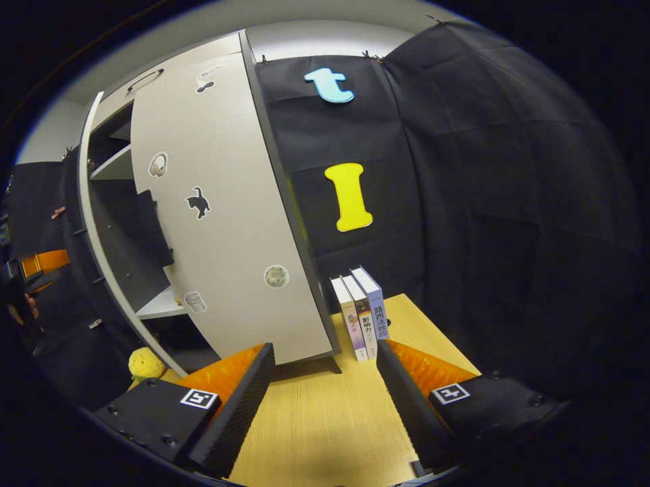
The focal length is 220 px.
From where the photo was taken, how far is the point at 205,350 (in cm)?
46.6

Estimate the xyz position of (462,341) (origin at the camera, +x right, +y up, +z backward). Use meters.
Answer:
(0.700, -0.555, -0.824)

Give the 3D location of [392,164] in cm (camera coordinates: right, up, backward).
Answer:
(29.9, 39.7, -87.1)

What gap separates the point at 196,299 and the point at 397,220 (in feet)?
2.779

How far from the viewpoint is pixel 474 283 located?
0.743 metres

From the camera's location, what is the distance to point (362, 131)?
810 mm

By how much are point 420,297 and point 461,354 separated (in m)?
0.688

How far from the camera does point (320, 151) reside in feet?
2.558

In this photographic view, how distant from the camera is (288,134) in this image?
733mm

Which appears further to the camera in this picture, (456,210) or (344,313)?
(456,210)

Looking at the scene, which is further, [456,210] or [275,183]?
[456,210]

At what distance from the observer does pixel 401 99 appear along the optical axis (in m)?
0.767

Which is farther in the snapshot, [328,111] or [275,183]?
[328,111]

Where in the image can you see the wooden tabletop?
(319, 419)

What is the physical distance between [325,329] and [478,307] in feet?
2.422

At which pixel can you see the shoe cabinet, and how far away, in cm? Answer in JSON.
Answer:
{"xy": [170, 230], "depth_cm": 31.8}

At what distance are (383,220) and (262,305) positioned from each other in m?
0.689

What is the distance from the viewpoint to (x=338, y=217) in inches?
33.42

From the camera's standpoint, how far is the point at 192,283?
35.3 cm
